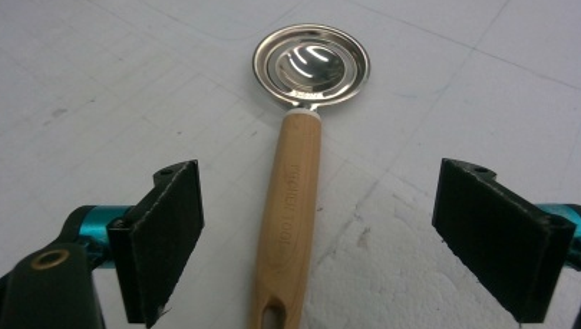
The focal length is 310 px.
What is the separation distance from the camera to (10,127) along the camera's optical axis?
0.189 m

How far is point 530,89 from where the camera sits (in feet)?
0.638

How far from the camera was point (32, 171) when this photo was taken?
17.1cm

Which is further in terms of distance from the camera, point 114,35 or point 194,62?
point 114,35

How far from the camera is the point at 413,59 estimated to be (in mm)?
212

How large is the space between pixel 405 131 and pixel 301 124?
0.063 m

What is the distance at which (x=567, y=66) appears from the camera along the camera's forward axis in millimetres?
204

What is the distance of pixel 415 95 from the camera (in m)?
0.194

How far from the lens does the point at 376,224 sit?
0.150 metres

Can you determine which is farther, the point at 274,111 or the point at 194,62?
the point at 194,62

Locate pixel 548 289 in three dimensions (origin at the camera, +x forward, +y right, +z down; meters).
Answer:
(0.066, 0.054, 0.026)

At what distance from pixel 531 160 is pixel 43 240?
253 millimetres

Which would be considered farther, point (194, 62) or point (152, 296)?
point (194, 62)

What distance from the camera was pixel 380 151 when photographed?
17.3 cm

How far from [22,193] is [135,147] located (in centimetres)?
6.2

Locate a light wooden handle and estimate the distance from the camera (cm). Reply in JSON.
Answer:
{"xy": [290, 209], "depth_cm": 13.7}

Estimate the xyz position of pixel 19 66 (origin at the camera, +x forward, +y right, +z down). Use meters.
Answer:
(0.220, -0.195, -0.070)

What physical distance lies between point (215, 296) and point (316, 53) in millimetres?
158
